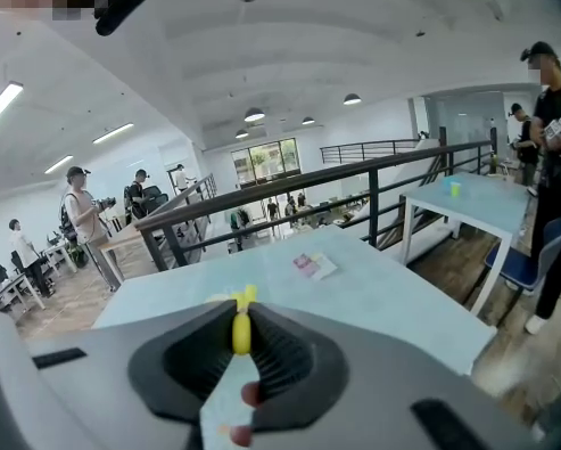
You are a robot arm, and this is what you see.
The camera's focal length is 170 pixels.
Could you check if the small card seen at (314, 263) is closer to the camera than 14 inches? Return a boolean.
false
Determine whether the point at (124, 299) is positioned at a distance of less than 40 inches from the camera. Return a boolean.
true
Range to the point at (163, 294) (inches)?
roughly 22.8 inches
For this image, is the point at (158, 171) less than 90 inches away from the camera? Return a boolean.
false
From the viewpoint of this shot, is the point at (151, 203) under 61 inches away? Return a boolean.
false
Depth of the point at (230, 369) from the viewer (inches)?
roughly 13.1 inches
